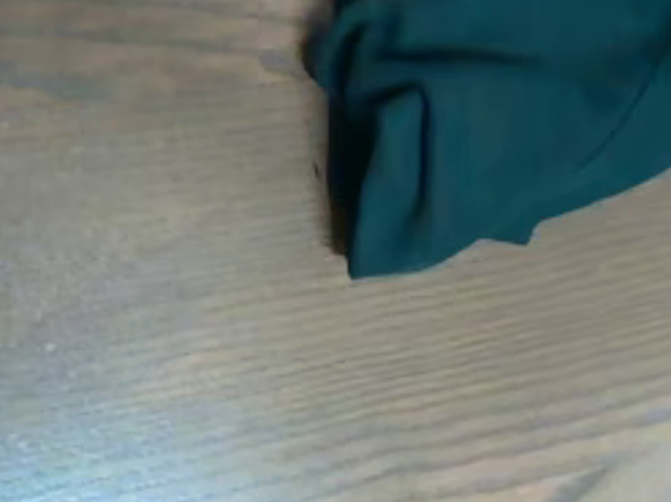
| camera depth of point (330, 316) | 34 cm |
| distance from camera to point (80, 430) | 30 cm |
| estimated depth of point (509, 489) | 36 cm |
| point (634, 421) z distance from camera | 39 cm |
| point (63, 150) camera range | 31 cm |
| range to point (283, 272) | 33 cm |
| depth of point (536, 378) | 37 cm |
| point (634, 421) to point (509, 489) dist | 7 cm |
